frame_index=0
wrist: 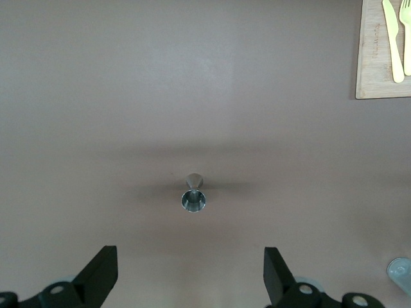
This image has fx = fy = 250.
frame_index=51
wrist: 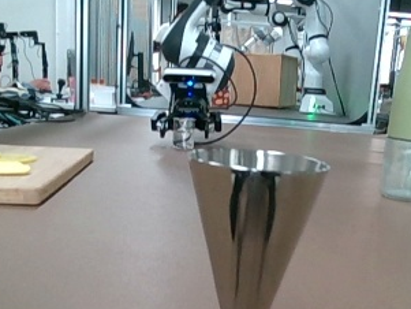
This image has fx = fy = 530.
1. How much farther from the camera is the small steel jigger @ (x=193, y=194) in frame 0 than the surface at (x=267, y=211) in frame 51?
13.1 inches
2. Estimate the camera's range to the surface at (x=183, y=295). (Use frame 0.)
~26.4 inches
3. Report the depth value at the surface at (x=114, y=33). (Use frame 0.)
~20.0 inches
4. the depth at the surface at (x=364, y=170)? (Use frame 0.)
~23.8 inches
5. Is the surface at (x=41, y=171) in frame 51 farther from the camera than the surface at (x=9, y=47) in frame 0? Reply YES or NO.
YES
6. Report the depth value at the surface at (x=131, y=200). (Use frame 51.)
~24.2 inches
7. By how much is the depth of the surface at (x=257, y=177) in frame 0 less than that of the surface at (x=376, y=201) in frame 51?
4.1 inches
